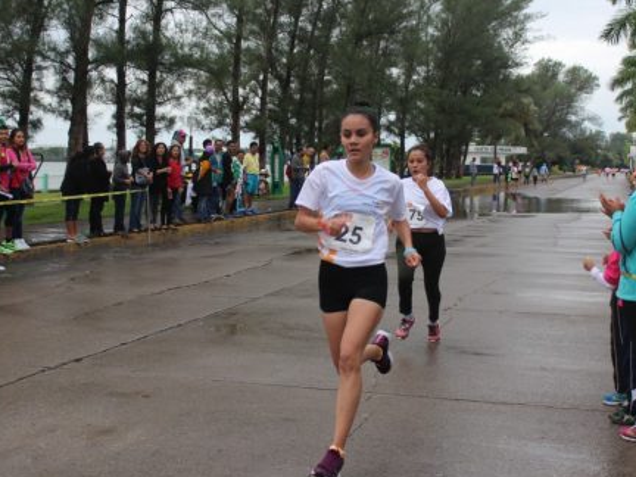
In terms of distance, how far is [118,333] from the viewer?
25.8ft

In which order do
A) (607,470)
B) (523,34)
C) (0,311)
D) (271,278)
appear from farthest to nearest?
(523,34) > (271,278) > (0,311) > (607,470)

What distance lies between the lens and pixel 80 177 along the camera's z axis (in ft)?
50.1

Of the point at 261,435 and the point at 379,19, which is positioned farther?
the point at 379,19

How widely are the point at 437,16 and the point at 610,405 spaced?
1847 inches

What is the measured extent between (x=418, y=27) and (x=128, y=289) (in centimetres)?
3606

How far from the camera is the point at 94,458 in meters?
4.58

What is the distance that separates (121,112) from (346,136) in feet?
64.7

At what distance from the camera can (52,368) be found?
6516mm

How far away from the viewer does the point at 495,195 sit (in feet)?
141

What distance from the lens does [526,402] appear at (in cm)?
584

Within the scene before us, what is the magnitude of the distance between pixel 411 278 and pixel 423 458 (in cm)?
327

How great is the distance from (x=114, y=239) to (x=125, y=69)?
7.91m

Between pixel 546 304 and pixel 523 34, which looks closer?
pixel 546 304

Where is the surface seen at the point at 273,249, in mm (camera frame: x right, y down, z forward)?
(-836, 205, 15553)

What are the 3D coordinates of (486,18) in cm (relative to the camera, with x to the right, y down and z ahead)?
(989, -1291, 4926)

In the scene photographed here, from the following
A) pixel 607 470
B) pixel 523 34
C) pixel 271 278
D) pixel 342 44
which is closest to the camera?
pixel 607 470

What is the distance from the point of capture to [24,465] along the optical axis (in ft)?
14.6

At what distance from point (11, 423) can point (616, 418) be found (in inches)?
151

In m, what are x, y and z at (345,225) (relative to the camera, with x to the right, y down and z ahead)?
(0.15, -0.07, 4.53)

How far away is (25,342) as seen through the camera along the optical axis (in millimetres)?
7452

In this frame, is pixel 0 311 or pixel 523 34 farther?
pixel 523 34

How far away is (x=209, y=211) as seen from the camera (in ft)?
64.8
